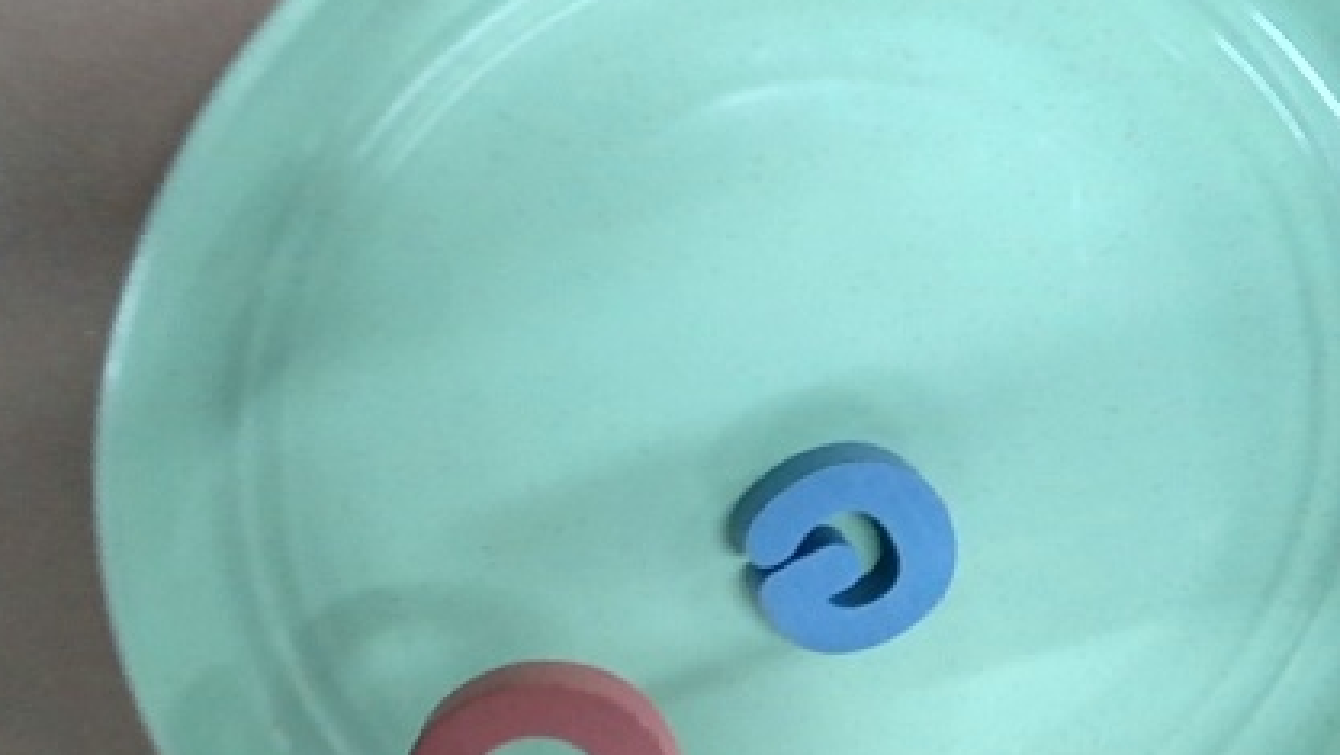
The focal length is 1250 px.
The width of the blue round letter seen at (846, 550) is 3 cm.
